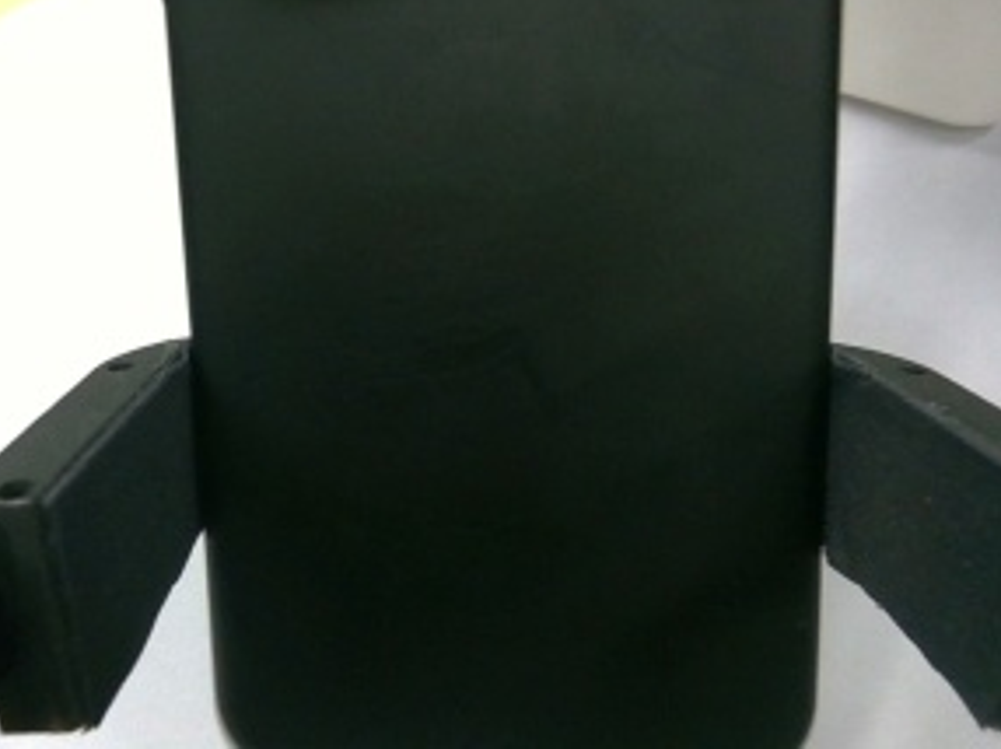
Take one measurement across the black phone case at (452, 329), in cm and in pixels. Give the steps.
Actual size ≈ 7.0 cm
Edge pixels: (194, 329), (827, 329)
Size in pixels = 827 - 194 = 633 px
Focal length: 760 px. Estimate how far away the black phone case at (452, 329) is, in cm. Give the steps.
Depth = focal length * actual size / size in pixels = 760 * 7.0 / 633 = 8.4 cm
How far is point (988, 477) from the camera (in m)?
0.064
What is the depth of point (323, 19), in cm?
8.1
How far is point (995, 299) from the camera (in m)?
0.204
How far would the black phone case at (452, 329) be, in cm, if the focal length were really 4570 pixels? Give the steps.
Depth = focal length * actual size / size in pixels = 4570 * 7.0 / 633 = 50.5 cm
